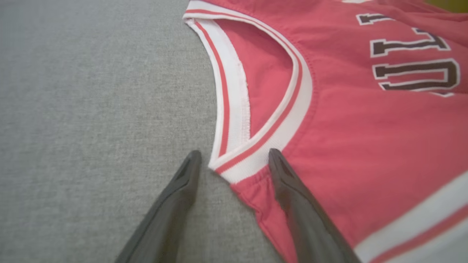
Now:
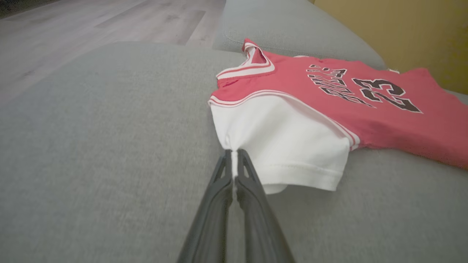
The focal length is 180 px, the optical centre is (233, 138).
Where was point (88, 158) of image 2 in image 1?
out of view
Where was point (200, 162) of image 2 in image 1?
[67, 146]
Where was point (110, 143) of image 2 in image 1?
out of view
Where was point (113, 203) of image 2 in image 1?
out of view
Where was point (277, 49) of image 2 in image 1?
out of view
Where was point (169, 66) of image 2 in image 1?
[49, 16]
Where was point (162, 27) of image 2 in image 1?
out of view
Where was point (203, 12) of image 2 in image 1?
out of view
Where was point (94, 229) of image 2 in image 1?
out of view
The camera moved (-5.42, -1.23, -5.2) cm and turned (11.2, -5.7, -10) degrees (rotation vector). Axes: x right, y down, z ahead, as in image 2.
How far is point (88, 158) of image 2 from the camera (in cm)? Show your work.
Match in image 1: out of view, so can't triangulate
Estimated depth ≈ 14.8 cm
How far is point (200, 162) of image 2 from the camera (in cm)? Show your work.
Match in image 1: (67, 146)
Lens distortion: too large to triangulate
Estimated depth ≈ 15.4 cm
